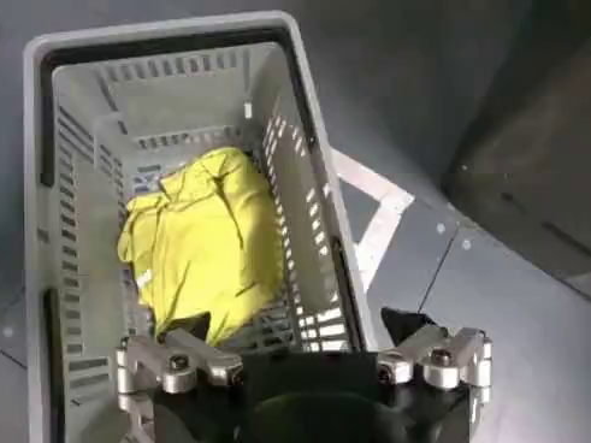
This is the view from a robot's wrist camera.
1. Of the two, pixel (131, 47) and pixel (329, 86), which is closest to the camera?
Pixel (131, 47).
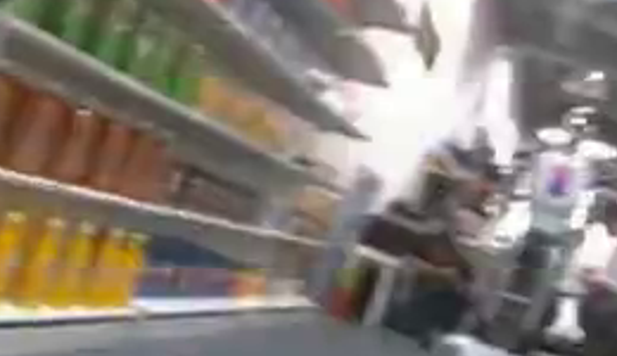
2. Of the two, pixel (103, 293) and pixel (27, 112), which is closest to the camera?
Pixel (27, 112).
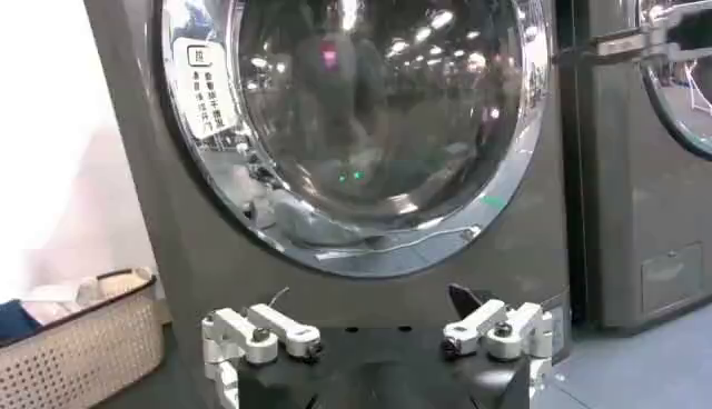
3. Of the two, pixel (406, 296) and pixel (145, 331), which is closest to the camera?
Pixel (406, 296).
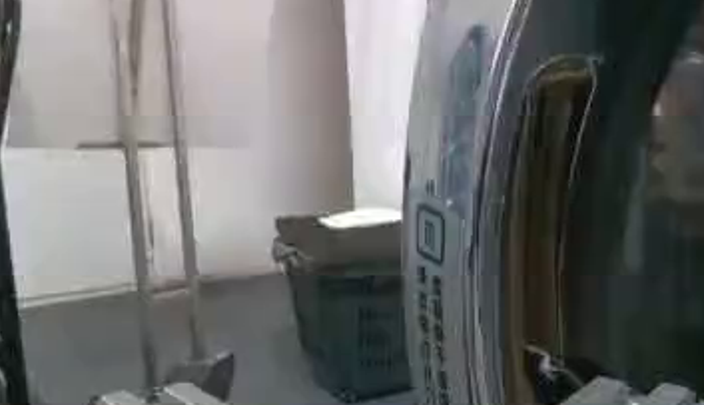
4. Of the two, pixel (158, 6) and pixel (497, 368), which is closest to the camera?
Pixel (497, 368).
